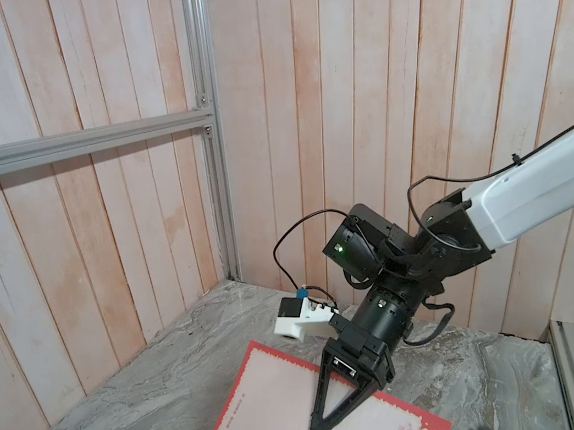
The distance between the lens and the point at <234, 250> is 91.0 cm.
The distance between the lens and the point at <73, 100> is 59.5 cm.
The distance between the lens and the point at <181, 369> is 64.4 cm.
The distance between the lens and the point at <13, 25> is 52.2 cm.
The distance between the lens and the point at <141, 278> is 71.1 cm.
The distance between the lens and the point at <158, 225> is 73.9 cm.
